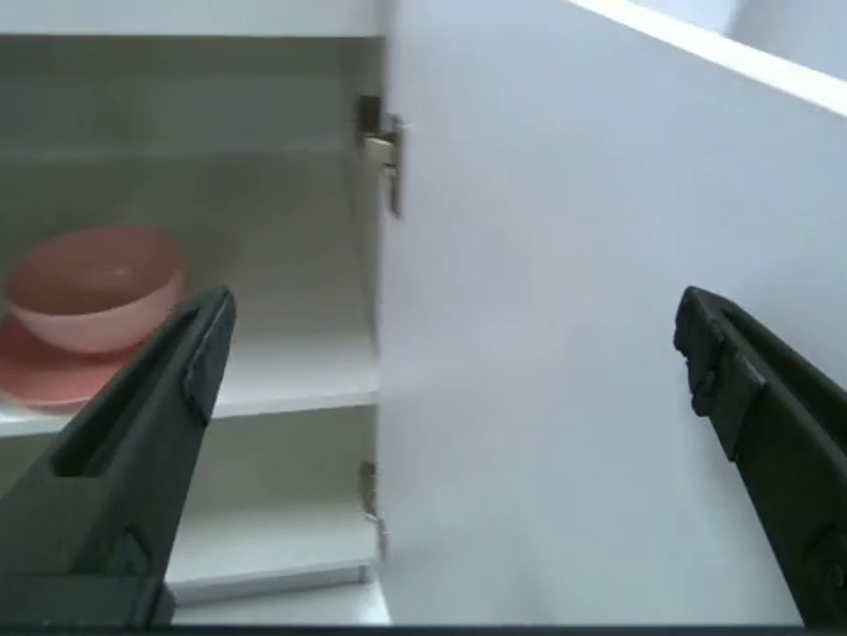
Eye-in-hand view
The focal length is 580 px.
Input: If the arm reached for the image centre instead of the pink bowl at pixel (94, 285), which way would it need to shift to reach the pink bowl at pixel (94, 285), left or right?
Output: Left.
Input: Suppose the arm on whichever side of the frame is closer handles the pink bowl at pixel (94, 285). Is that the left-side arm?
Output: Yes.
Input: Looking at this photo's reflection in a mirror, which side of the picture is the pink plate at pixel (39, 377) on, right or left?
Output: Right.
